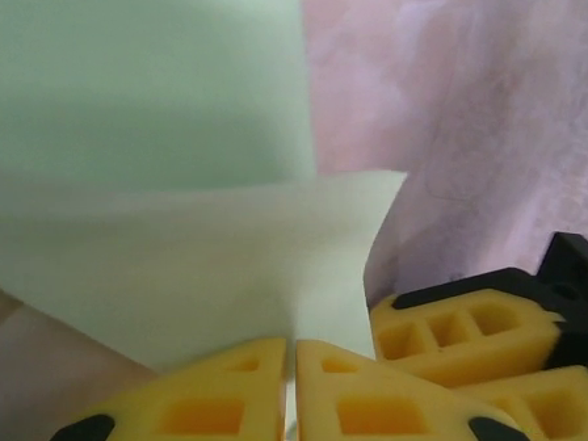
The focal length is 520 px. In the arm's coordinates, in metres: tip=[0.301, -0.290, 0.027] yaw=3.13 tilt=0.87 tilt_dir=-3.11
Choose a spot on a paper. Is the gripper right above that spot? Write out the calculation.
Paper: at (91, 25)
Going straight down, the gripper lands at: (243, 332)
Error right in the image: about -0.022 m
Error up in the image: about 0.061 m
Image right, in the arm's axes = (cos(yaw), sin(yaw)) = (cos(3.13), sin(3.13)) = (-1.000, 0.012)
Image up, in the arm's axes = (-sin(yaw), cos(yaw)) = (-0.012, -1.000)
Move = error right * image right + error up * image up = -0.022 * (-1.000, 0.012) + 0.061 * (-0.012, -1.000) = (0.021, -0.061) m
Target = tip + move = (0.301, -0.290) + (0.021, -0.061) = (0.322, -0.351) m
Distance to move = sqrt(0.021^2 + (-0.061)^2) = 0.065 m
Lined up (within 0.02 m)? 0.065 >= 0.02, so no
